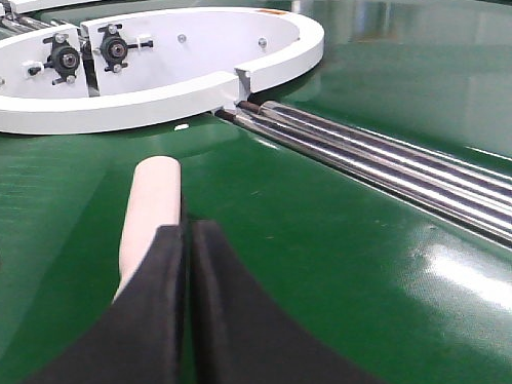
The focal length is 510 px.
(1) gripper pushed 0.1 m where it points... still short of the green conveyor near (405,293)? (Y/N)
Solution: Y
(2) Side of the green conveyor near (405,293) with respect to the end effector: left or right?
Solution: Compared with the jaws, the green conveyor near (405,293) is off to the right.
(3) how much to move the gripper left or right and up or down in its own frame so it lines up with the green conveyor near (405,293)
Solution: In the end effector's frame, pointing the fingers straight at the green conveyor near (405,293) calls for a shift of 0.147 m right and 0.148 m down.
